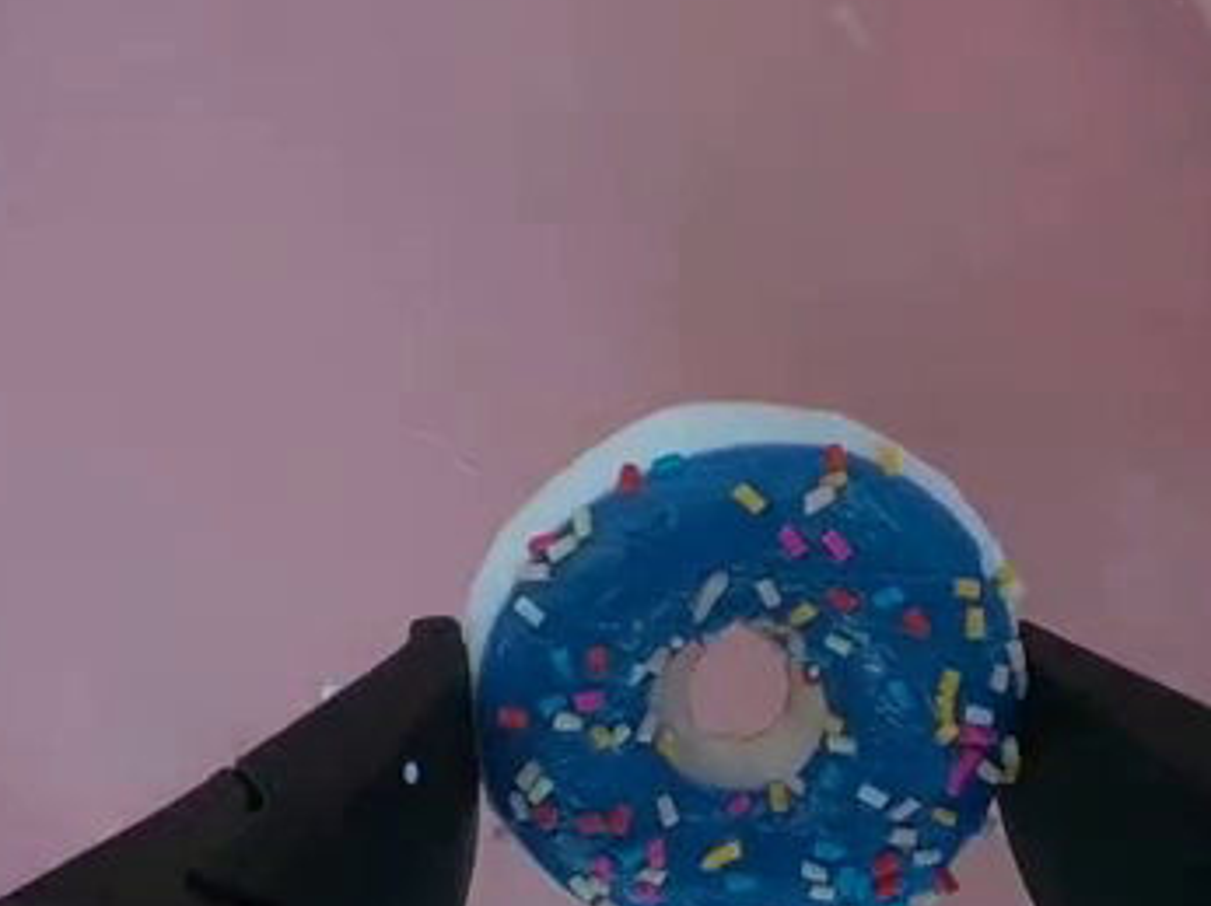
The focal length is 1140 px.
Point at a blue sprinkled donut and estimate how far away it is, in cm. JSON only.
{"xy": [757, 841], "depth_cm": 9.7}
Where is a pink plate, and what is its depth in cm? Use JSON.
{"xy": [190, 180], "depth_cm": 12.5}
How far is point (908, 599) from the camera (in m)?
0.091
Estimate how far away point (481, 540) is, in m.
0.134
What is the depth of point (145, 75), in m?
0.121
